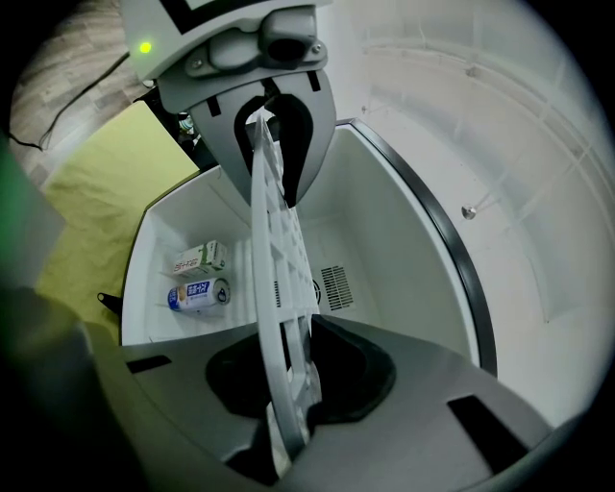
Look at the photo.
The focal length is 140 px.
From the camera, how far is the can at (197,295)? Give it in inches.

About 8.0 inches.

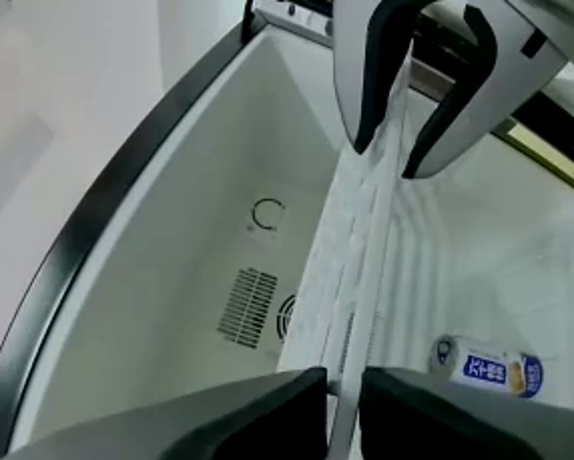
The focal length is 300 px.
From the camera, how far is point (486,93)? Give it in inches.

About 4.1 inches.

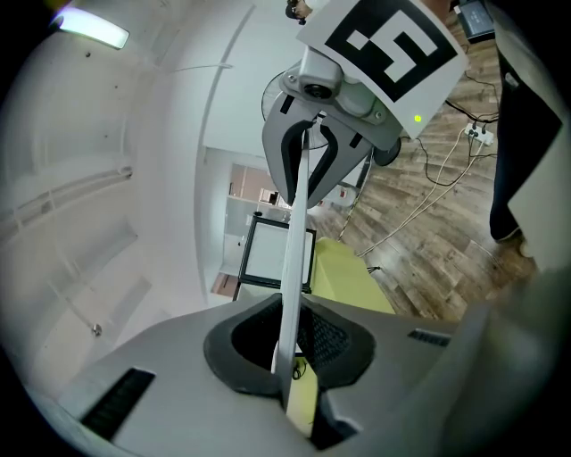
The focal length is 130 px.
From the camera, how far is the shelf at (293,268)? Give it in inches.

About 3.7 inches.

